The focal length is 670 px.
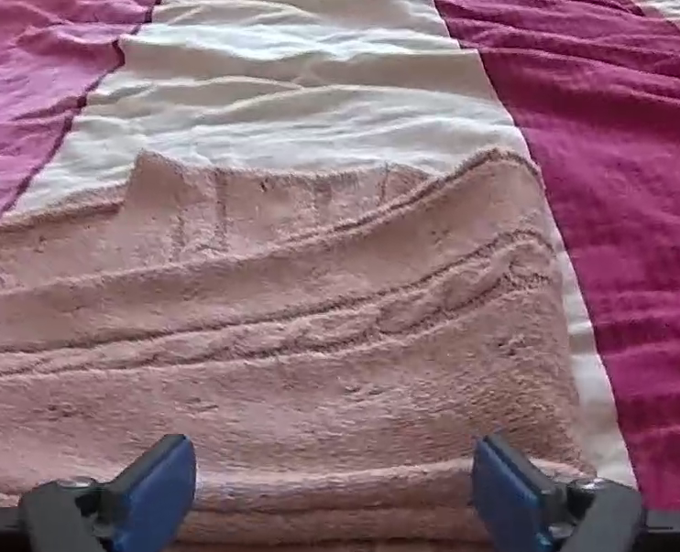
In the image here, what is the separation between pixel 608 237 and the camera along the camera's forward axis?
265 mm

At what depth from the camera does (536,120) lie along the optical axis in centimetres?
36.6

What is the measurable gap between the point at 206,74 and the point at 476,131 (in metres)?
0.23

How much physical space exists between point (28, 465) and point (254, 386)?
0.250 ft

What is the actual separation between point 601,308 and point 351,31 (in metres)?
0.38

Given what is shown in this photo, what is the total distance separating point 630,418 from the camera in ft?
0.62

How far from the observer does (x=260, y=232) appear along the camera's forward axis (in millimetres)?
297

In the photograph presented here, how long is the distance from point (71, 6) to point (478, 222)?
69.3 cm

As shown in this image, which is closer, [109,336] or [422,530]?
[422,530]

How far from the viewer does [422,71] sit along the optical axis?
1.386 feet

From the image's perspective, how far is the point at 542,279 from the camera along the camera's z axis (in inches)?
8.34

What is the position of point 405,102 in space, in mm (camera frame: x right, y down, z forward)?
(39, -103, 396)

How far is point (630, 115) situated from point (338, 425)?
256 mm

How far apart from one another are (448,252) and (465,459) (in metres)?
0.09

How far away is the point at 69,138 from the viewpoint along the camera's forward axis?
1.464ft

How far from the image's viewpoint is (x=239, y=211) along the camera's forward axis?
31.2cm

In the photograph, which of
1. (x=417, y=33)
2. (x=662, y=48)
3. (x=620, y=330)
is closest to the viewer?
(x=620, y=330)

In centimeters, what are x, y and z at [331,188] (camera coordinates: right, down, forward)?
(-0.4, -4.1, 31.4)

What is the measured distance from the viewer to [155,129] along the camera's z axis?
43.3 centimetres

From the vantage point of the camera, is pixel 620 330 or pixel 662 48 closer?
pixel 620 330

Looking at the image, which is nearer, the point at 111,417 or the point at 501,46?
the point at 111,417

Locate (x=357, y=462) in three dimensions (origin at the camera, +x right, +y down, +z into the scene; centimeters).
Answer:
(0.5, 5.0, 18.0)

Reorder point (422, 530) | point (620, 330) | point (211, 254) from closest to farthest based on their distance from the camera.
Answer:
point (422, 530) → point (620, 330) → point (211, 254)
